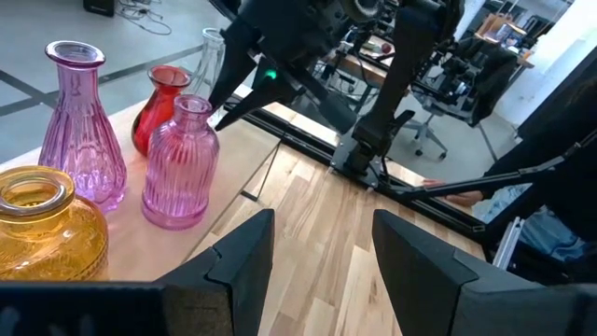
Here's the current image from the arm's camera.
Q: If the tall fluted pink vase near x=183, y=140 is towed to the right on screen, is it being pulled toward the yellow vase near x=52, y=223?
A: No
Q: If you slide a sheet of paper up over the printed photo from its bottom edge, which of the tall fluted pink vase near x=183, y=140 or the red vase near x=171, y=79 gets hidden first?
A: The tall fluted pink vase
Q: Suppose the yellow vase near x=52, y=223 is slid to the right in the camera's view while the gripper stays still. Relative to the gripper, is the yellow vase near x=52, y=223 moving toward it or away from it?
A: Toward it
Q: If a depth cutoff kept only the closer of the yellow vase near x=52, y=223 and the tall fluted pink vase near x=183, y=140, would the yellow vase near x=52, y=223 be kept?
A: Yes
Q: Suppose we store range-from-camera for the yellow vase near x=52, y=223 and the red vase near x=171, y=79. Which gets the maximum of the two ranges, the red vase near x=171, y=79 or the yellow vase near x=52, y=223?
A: The red vase
